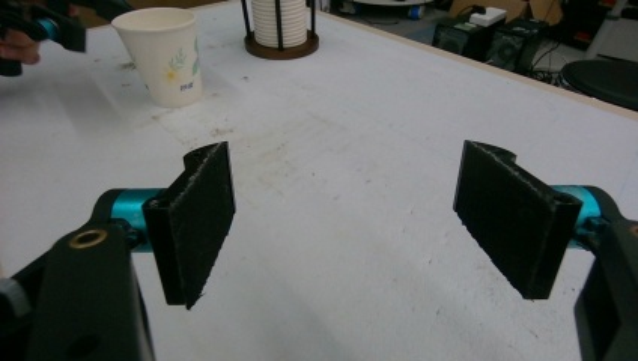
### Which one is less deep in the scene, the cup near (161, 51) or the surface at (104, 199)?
Measured from the camera, the closer of the cup near (161, 51) and the surface at (104, 199) is the surface at (104, 199).

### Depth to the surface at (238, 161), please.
The surface at (238, 161) has a depth from the camera of 27.6 centimeters.

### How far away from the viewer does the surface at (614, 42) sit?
The estimated depth of the surface at (614, 42) from the camera is 136.9 centimeters.

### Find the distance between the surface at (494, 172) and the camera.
From the lens, the surface at (494, 172) is about 9.1 centimeters away.

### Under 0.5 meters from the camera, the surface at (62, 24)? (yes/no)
yes

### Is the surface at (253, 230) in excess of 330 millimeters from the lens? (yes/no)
no

